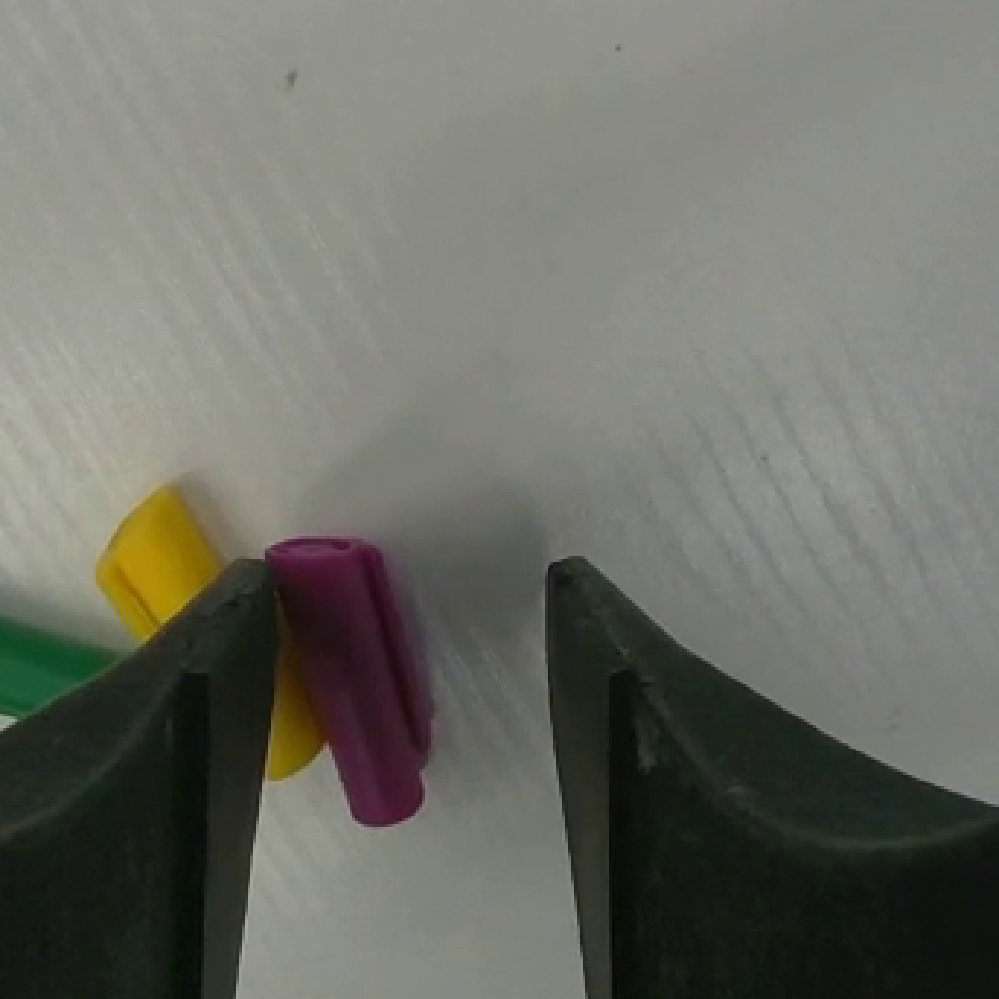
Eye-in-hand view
Planning a pinch grasp: is the purple cap seen at (362, 680) narrower than the 33 mm finger gap? (yes/no)

yes

Along the viewing direction, how far away is the yellow cap seen at (155, 563) in millimetres?

150 mm from the camera.

how long the purple cap seen at (362, 680) in real life
Use millimetres.

around 41 mm

how far away is the purple cap seen at (362, 680) from the camera in this shot
Use millimetres.

152 mm or so.

